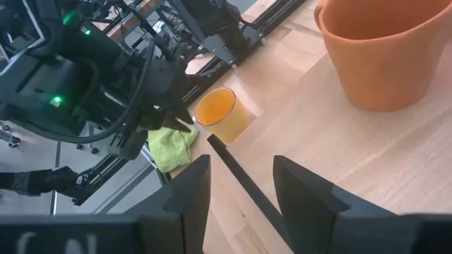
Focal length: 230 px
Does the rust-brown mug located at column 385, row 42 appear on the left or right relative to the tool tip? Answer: right
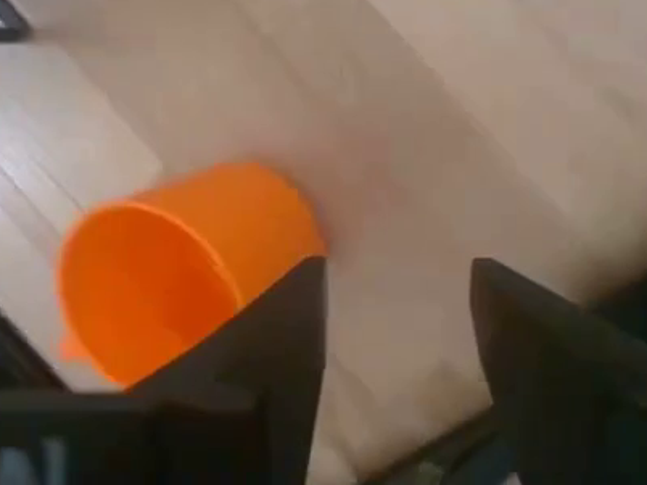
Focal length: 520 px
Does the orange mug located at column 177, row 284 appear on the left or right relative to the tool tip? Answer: left
